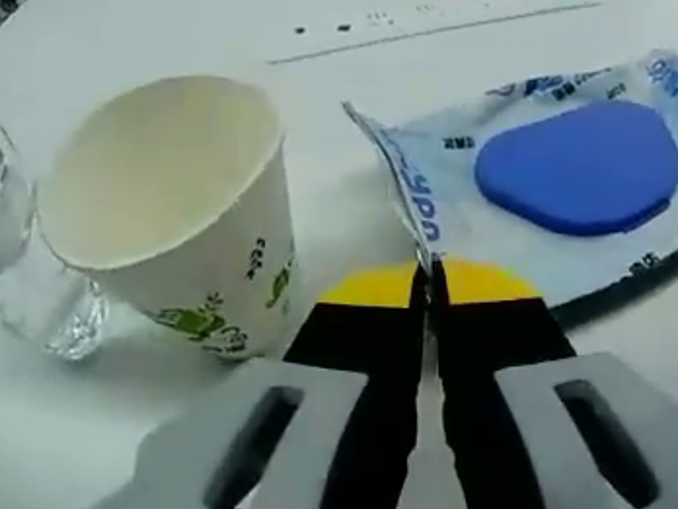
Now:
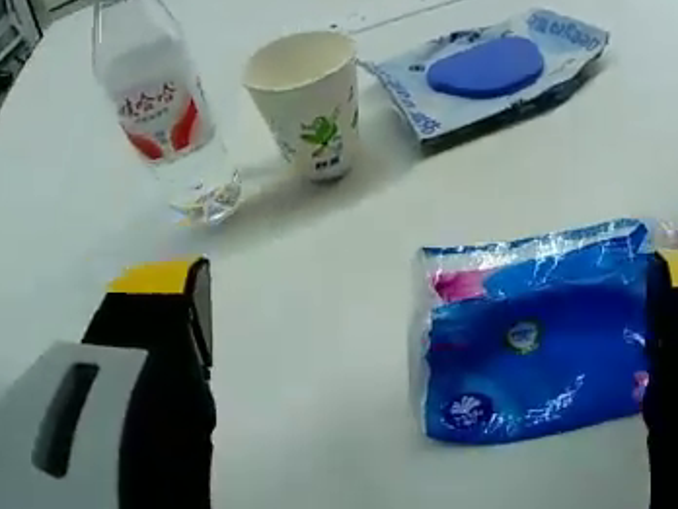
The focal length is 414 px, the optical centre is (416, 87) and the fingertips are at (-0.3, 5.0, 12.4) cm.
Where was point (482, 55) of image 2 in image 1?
[576, 135]
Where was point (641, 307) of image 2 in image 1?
out of view
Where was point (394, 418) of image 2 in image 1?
out of view
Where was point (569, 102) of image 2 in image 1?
out of view
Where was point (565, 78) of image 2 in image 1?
out of view
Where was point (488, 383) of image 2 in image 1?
out of view
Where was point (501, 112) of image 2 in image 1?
[615, 284]
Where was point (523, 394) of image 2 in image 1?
out of view
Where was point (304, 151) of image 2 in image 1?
[174, 332]
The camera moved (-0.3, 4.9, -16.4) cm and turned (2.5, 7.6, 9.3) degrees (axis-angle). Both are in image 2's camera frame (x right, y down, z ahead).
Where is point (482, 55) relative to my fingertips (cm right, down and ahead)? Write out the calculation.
In image 1: (576, 135)
Lens distortion: small
Corrected for the turn = (576, 135) rotated by (-2.5, -7.6, -9.3) degrees = (523, 130)
Shift in y = 130 − 55 = 75 px
Pixels from centre = 130 − 87 = 43 px
Depth = (focal length × move down − pixels from centre × move ahead) ÷ shift = (414 × 4.9 − 43 × (-16.4)) ÷ 75 = (2028.6 − (-705.2)) ÷ 75 = 2733.8 ÷ 75 = 36.5 cm
Right of the camera = (x − centre x) × depth ÷ focal length = (482 − 416) × 36.5 ÷ 414 = 5.8 cm
Down from the camera = (y − centre y) × depth ÷ focal length = (55 − 87) × 36.5 ÷ 414 = -2.8 cm
Offset = (right, down, depth) − fingertips = (5.8, -2.8, 36.5) − (-0.3, 5.0, 12.4) = (6.1, -7.8, 24.1) cm
If I closed now, would that point be between the fingertips? no
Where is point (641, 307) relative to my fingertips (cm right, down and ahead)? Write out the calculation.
In image 1: out of view, so can't triangulate
Depth by eye ≈ 15.4 cm
Right of the camera ≈ 10.6 cm
Down from the camera ≈ 10.4 cm
Offset = (right, down, depth) − fingertips = (10.6, 10.4, 15.4) − (-0.3, 5.0, 12.4) = (10.9, 5.4, 3.0) cm
If I closed now, would that point be between the fingertips? no
